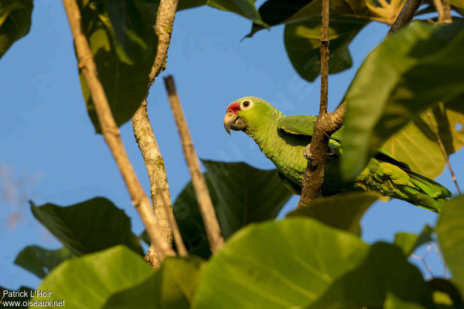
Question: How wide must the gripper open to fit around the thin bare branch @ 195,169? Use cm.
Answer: approximately 1.4 centimetres

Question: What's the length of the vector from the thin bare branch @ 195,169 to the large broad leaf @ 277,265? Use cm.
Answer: approximately 16.5 centimetres

